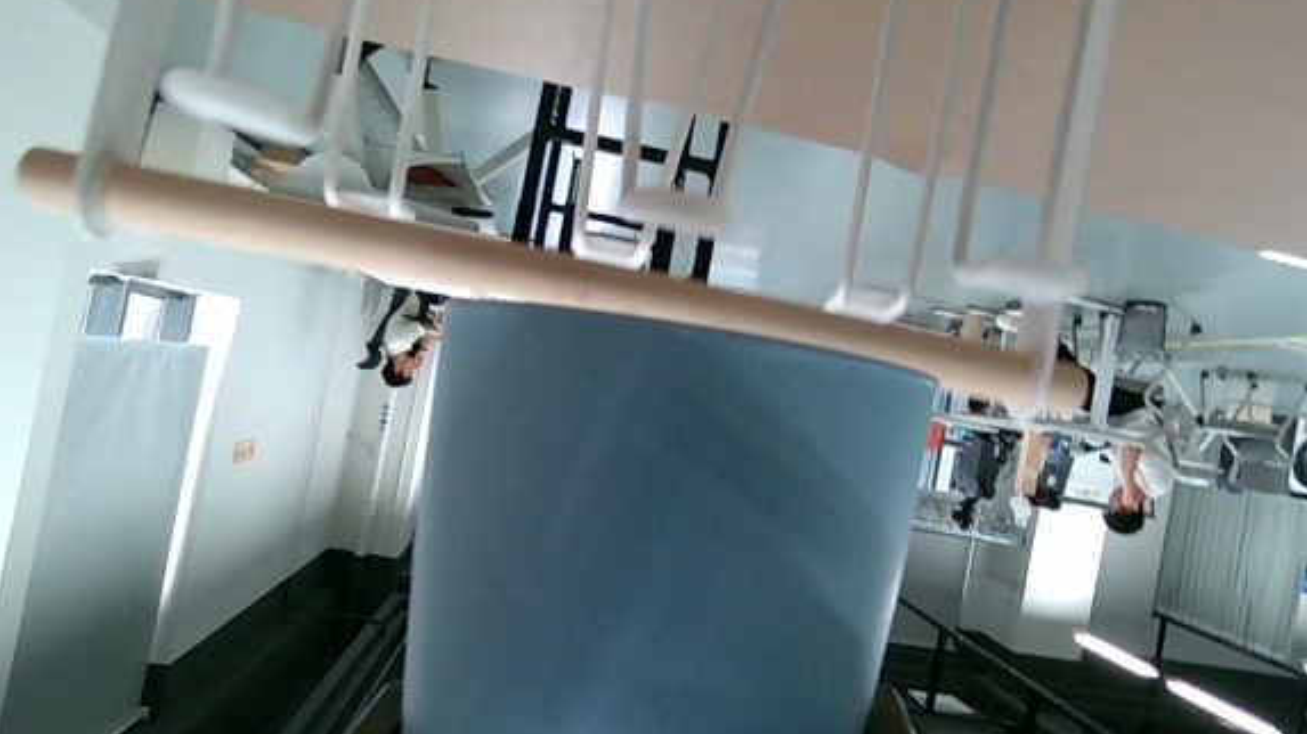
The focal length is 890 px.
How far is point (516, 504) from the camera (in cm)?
10.2
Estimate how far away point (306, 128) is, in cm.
22.1
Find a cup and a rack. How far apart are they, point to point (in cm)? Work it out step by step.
Cup: pixel (655, 621), depth ≈ 10.0 cm
Rack: pixel (1086, 74), depth ≈ 20.1 cm
Gap in the image plane ≈ 13.6 cm
Depth gap = 20.1 − 10.0 = 10.1 cm
Straight-line distance = √(gap in the image plane² + depth gap²) = √(13.6² + 10.1²) = 16.9 cm
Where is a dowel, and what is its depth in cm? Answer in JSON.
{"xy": [532, 267], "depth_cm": 20.1}
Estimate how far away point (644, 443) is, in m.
0.097
